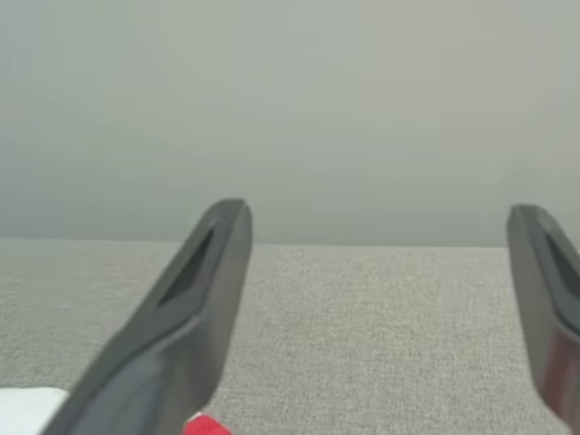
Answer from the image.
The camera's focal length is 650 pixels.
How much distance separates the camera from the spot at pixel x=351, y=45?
56.2 cm

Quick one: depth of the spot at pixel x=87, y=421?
7.5 cm

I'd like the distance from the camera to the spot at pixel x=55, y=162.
73.6 cm

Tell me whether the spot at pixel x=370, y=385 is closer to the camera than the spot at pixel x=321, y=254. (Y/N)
Y

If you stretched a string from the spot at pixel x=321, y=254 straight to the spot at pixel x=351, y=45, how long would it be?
20.2 cm

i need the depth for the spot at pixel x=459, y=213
62.3 cm

